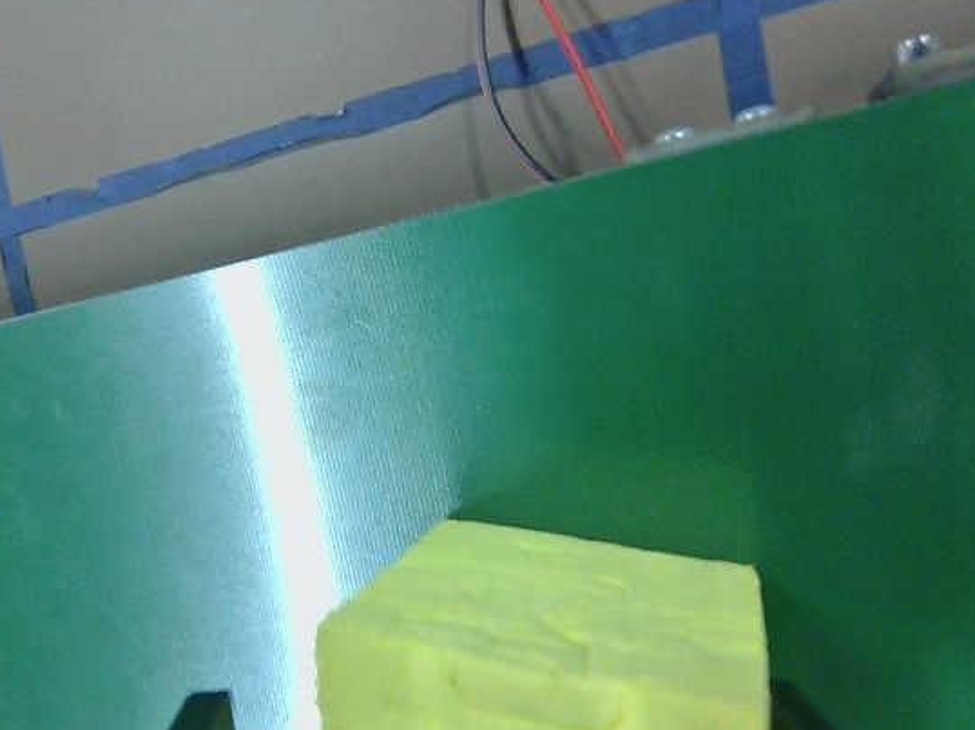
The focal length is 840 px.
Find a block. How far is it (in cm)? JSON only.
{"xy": [566, 692], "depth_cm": 11.3}
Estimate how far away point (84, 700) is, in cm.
21.4
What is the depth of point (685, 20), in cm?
20.7
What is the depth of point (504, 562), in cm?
15.2
